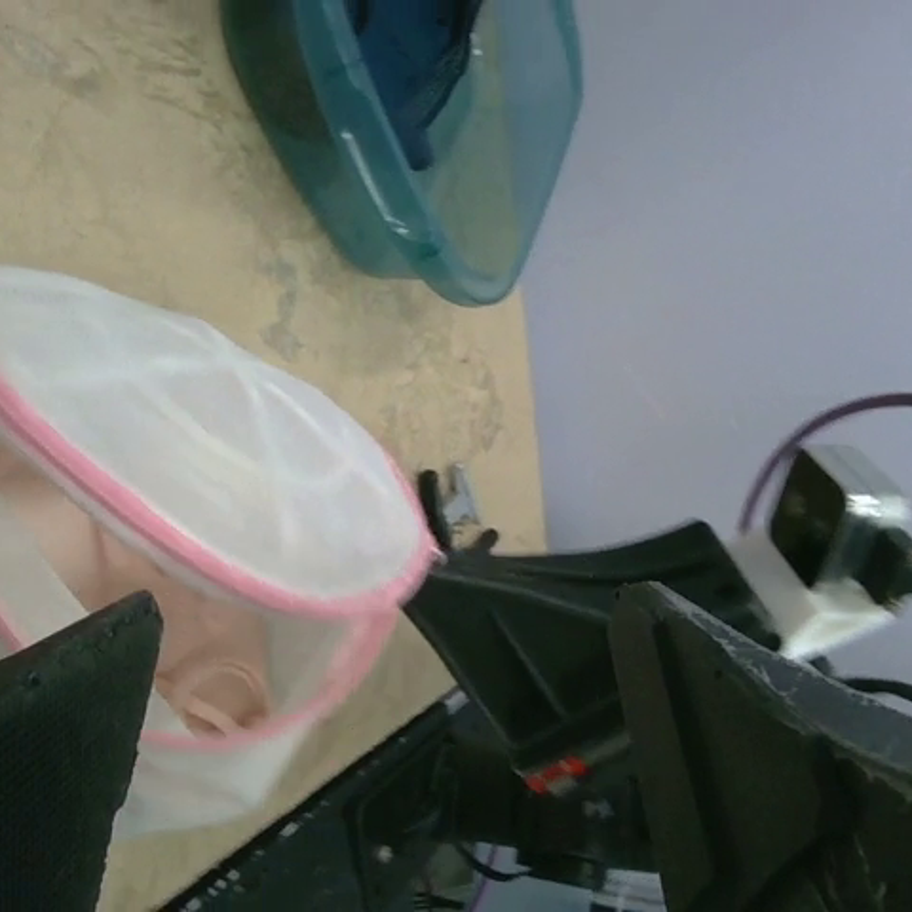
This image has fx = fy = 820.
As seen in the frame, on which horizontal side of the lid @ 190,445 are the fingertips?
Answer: right
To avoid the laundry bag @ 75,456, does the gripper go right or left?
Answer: right
